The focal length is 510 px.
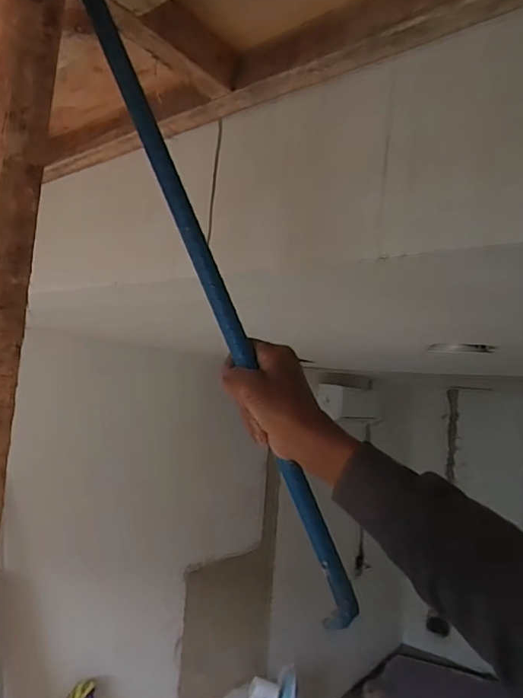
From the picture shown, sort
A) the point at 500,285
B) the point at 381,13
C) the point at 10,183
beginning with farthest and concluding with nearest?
the point at 500,285 > the point at 381,13 > the point at 10,183

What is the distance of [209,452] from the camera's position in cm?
238.1

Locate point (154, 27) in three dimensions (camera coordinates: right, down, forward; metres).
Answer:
(-0.129, -0.387, 0.602)

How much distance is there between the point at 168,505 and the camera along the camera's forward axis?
91.60 inches

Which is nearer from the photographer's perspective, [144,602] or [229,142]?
[229,142]

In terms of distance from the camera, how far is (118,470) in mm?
2206

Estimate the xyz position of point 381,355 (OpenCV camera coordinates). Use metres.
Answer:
(0.422, 0.024, 1.818)

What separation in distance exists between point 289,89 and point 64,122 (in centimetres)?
44.8

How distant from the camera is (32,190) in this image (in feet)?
1.307

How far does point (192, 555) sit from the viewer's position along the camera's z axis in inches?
93.29

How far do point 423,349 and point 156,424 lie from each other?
4.140 ft

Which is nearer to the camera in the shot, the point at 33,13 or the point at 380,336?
the point at 33,13

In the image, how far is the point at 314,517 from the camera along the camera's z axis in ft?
1.598

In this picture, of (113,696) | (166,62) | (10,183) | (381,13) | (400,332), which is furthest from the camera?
(113,696)

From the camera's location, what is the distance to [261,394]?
17.83 inches

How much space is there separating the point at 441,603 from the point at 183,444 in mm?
2042

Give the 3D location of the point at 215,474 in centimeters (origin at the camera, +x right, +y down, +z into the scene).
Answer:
(-22.1, 59.6, 240.7)

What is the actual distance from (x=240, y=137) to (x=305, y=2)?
0.186 m

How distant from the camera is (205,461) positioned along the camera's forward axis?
7.836 feet

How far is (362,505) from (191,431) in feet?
6.553

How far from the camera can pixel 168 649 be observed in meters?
2.289

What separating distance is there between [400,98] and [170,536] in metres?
2.164

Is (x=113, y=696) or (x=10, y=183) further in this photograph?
(x=113, y=696)
